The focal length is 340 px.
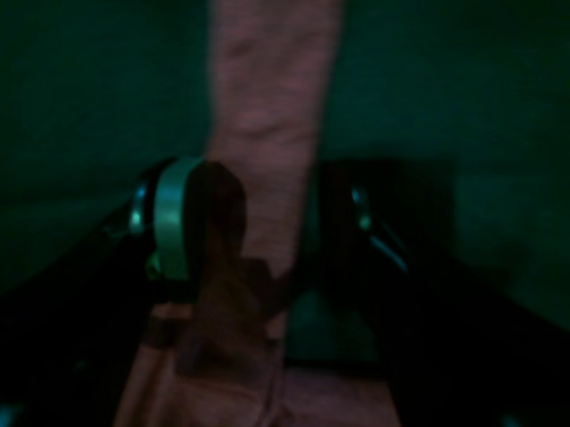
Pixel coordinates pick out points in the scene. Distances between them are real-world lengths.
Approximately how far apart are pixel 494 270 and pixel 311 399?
0.253ft

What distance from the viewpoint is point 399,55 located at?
0.108 meters

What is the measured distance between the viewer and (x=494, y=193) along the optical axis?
0.111m

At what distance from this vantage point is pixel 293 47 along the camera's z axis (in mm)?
113

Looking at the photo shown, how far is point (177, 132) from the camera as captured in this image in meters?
0.129

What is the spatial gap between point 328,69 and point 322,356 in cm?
10.0

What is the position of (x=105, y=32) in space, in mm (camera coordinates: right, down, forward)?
(-70, -71, 124)

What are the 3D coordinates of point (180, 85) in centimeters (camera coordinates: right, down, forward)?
(-4.0, -4.9, 12.4)

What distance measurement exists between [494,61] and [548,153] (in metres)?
0.032

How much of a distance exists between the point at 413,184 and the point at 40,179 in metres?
0.154

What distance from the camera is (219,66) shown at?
11.9 centimetres

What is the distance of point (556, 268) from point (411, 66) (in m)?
0.078

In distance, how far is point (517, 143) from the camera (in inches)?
4.20

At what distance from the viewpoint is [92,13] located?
12.3 centimetres

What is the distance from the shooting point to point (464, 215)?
113mm

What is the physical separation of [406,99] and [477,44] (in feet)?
0.078

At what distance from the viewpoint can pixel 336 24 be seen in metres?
0.109

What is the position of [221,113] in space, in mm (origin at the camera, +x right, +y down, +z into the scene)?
(-23, -35, 116)
